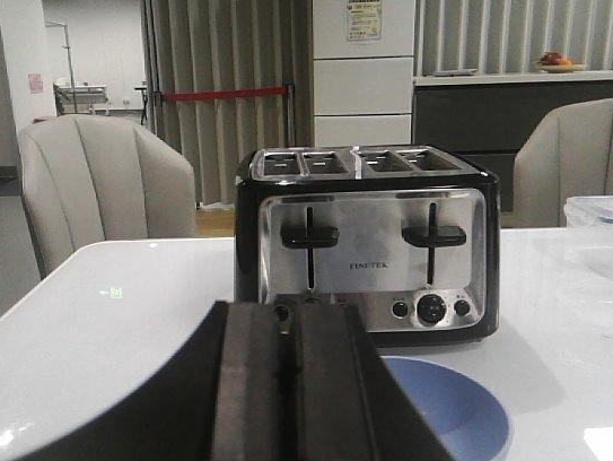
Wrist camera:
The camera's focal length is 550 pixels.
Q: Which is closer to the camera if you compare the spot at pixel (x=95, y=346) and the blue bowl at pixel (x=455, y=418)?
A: the blue bowl
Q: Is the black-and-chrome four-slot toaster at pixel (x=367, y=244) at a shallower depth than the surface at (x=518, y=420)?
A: no
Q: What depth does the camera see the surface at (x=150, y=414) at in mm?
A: approximately 77 mm
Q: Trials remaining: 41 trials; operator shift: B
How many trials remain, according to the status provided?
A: 41 trials
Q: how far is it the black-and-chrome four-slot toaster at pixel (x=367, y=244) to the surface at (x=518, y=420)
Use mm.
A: approximately 190 mm
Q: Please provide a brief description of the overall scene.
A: A shiny metal and black appliance stands on a white table, with a blue round dish in front of it and dark gripper parts in the foreground. Pale upholstered chairs are placed around the table. Behind them are curtains, a red barrier strap, white cabinet panels and a dark counter holding a plate of what appears to be fruit.
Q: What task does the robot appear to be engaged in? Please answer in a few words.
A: Possibly a toaster-related kitchen task.
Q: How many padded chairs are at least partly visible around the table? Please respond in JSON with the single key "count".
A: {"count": 2}
